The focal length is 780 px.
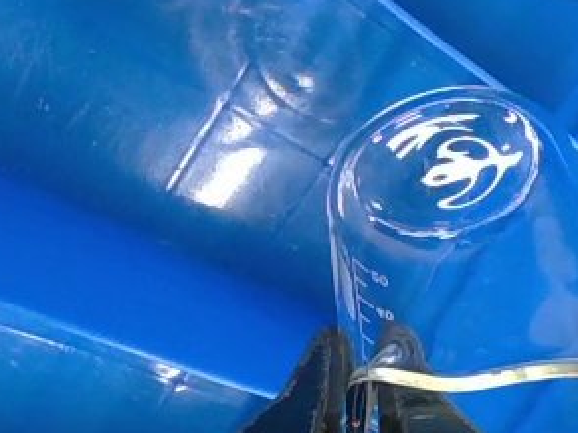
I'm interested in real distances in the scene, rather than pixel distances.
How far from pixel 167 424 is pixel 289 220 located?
7.4 centimetres

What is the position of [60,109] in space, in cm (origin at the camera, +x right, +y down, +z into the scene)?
(-5.2, -2.5, 18.7)

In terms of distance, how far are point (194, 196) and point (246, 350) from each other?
46 mm

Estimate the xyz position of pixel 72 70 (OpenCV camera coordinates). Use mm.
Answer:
(-49, -33, 184)

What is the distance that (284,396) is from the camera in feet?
0.351

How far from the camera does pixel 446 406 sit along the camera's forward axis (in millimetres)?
100

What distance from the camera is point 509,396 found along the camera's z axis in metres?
0.198

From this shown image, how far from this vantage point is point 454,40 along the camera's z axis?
0.210 m

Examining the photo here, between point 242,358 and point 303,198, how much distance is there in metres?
0.056

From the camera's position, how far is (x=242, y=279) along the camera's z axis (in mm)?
220

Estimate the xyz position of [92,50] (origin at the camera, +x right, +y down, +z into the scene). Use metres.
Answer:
(-0.044, -0.038, 0.183)

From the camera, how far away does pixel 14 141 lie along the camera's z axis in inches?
7.37

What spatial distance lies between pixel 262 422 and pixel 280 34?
0.392 ft

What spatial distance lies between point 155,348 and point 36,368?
7.2 centimetres

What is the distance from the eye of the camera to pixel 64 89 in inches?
7.29

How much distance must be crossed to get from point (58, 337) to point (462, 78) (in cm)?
13.0

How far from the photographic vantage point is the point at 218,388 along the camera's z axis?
9.32 inches

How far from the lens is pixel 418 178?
0.565 feet
